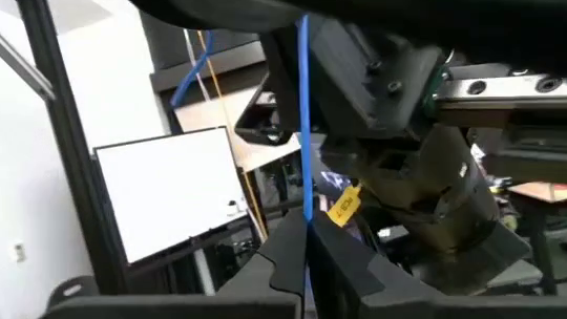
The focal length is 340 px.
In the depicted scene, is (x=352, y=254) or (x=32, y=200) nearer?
(x=352, y=254)

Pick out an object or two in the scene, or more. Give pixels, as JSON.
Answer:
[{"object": "wire", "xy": [306, 191]}]

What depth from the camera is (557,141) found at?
4.22 inches

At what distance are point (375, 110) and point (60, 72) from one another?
0.564 metres

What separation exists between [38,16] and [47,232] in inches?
99.52

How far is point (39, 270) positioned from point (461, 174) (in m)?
3.006

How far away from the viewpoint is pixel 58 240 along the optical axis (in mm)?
2527

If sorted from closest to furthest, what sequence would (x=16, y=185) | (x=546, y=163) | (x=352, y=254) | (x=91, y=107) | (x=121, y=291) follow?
(x=352, y=254)
(x=546, y=163)
(x=121, y=291)
(x=16, y=185)
(x=91, y=107)

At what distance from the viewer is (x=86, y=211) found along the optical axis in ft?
1.753

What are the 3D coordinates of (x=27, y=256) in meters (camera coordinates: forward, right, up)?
(2.339, -1.833, -0.696)

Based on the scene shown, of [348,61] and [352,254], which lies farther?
[348,61]

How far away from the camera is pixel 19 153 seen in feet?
7.998

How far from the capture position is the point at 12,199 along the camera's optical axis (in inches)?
92.18

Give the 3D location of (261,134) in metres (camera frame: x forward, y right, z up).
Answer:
(0.187, -0.012, 0.014)

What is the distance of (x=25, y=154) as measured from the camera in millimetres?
2469

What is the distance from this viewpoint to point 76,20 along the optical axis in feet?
8.845

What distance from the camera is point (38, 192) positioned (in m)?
2.486

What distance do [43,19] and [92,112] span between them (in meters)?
2.460
